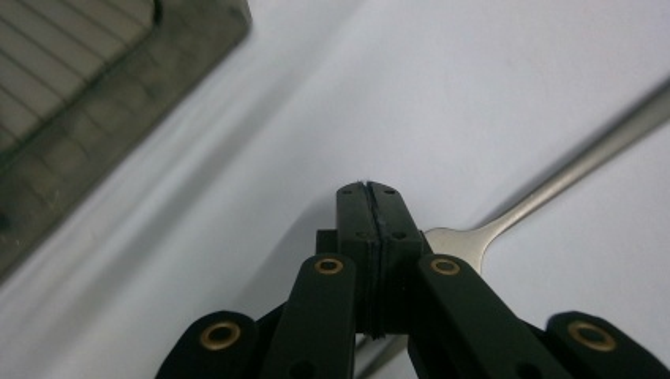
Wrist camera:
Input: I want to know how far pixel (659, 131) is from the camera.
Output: Its depth is about 12.4 centimetres.
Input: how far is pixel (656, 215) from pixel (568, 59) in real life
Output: About 6.5 centimetres apart.
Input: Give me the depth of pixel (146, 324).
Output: About 10.7 centimetres from the camera.
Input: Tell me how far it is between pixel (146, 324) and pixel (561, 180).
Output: Estimated: 14.6 centimetres.
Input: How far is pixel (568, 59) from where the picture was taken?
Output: Pixel (568, 59) sits about 13.4 centimetres away.
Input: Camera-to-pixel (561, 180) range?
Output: It's roughly 11.9 centimetres from the lens.
